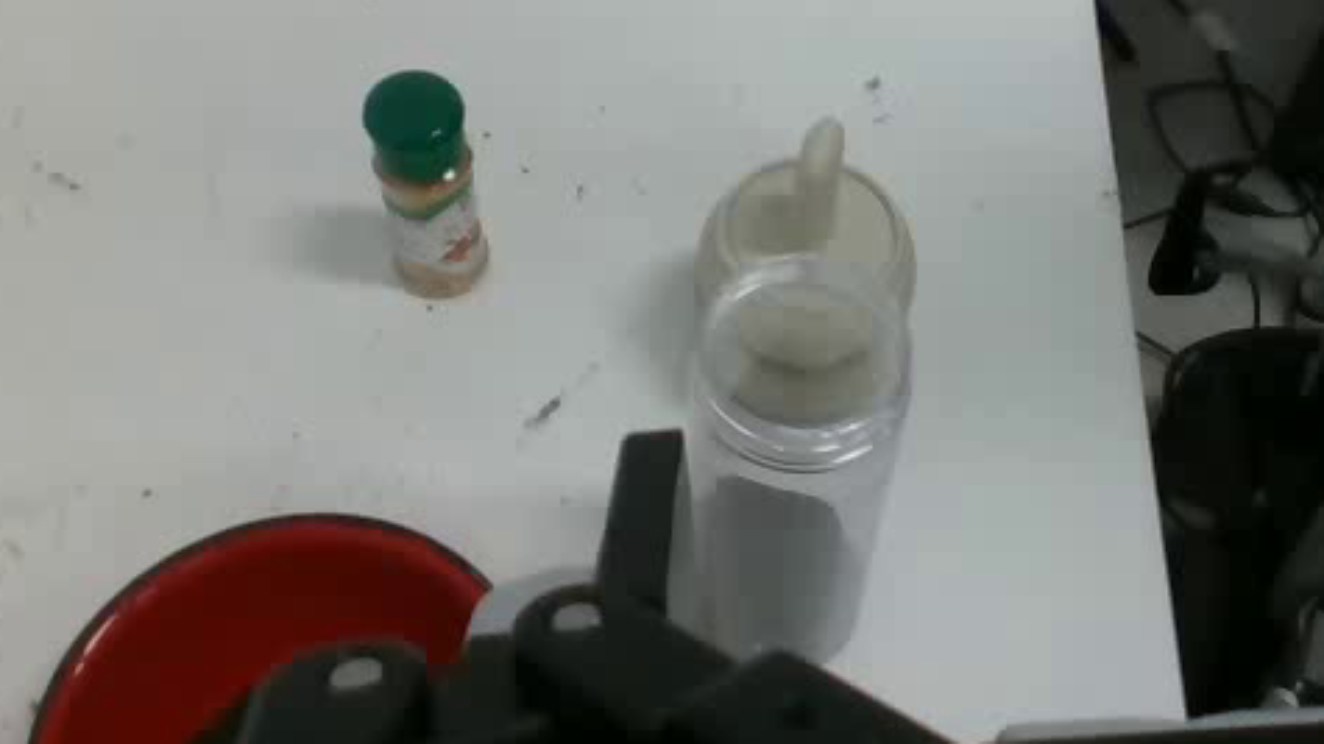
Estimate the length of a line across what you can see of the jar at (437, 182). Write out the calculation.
True size ≈ 3.2 cm
Edge pixels: (383, 191), (471, 177)
Size in pixels = √((471 − 383)² + (191 − 177)²) = 89 px
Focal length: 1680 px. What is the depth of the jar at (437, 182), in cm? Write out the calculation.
Depth = focal length × true size / size in pixels = 1680 × 3.2 / 89 = 60.4 cm
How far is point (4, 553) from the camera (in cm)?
61.2
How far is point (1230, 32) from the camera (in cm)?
153.2
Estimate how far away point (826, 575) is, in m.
0.54
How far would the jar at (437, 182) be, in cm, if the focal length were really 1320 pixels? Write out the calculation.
Depth = focal length × true size / size in pixels = 1320 × 3.2 / 89 = 47.5 cm
